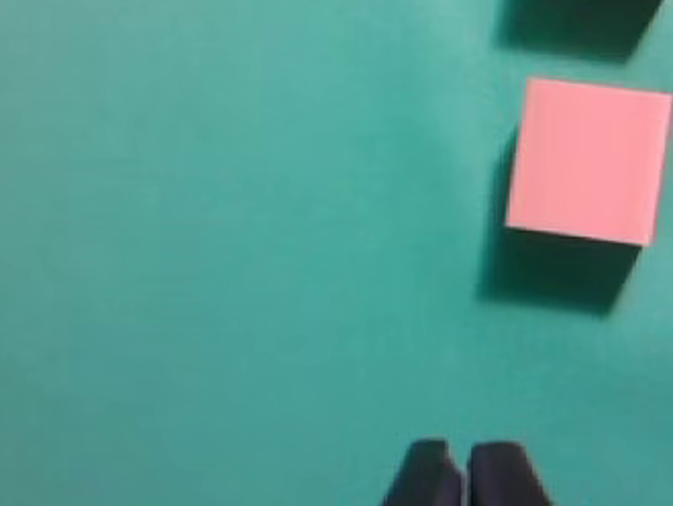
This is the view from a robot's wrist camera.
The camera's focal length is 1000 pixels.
Prompt: What's the minimum gripper opening that fits around the pink cube at (590, 149) in inches?
Response: 1.1

Prompt: Checking: how far is the pink cube at (590, 149) from my camera right now in inches?
Response: 8.0

